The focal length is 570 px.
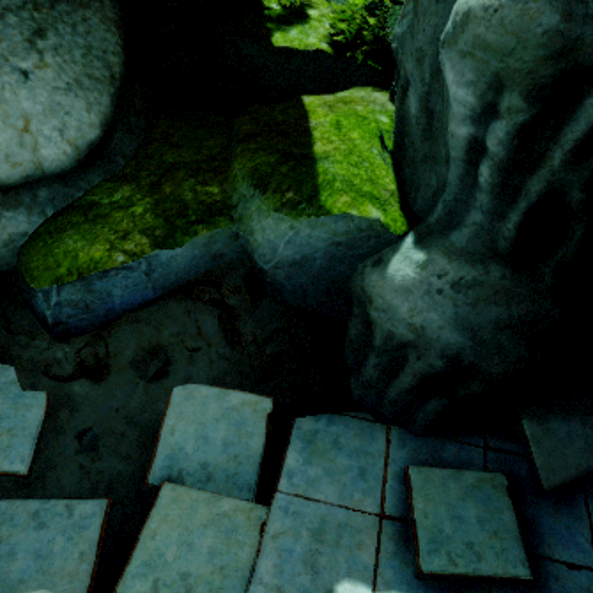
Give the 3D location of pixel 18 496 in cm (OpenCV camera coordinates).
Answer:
(-193, 139, 418)

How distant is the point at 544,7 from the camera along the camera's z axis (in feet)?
9.50

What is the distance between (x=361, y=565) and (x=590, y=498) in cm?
199

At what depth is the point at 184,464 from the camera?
14.0ft

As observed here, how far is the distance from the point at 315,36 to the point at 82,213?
12.6 ft

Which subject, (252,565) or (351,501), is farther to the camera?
(351,501)

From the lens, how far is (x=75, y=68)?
14.4 ft

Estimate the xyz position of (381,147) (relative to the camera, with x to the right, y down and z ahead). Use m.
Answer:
(0.76, -1.31, 4.89)

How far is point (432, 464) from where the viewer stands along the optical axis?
4.47 meters

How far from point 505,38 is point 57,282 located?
3.24m

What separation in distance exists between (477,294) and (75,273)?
2765 mm

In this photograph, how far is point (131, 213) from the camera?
4339 millimetres

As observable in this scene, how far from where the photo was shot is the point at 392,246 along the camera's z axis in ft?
13.8

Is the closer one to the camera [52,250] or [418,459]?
[52,250]

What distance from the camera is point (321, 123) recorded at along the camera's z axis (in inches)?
196

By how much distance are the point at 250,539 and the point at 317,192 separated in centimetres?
245

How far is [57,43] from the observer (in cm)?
432

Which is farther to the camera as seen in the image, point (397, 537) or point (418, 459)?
point (418, 459)

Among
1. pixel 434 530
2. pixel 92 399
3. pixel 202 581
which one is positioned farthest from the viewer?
pixel 92 399

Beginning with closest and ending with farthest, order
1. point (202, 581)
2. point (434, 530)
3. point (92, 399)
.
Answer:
1. point (202, 581)
2. point (434, 530)
3. point (92, 399)

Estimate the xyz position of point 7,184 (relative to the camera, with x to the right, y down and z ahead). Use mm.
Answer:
(-1975, -777, 4023)

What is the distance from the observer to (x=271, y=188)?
4.26m

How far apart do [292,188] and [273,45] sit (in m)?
3.04
